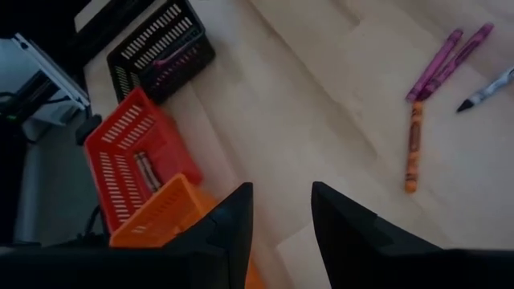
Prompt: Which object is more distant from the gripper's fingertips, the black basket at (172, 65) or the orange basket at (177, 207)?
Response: The black basket

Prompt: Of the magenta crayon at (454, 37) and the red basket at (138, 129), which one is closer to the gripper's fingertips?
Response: The magenta crayon

